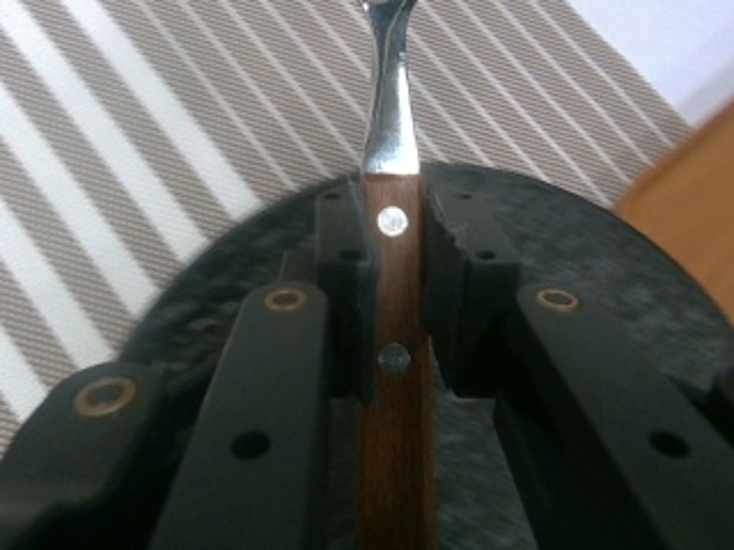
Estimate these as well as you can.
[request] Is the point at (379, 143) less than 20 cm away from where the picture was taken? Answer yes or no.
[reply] Yes.
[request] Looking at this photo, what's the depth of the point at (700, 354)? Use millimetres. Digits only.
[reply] 156
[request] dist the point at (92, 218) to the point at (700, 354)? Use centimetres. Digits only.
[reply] 20.3
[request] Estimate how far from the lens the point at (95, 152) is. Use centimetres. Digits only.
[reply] 17.3
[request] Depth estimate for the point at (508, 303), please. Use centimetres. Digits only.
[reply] 8.4
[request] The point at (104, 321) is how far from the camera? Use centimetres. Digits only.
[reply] 16.1
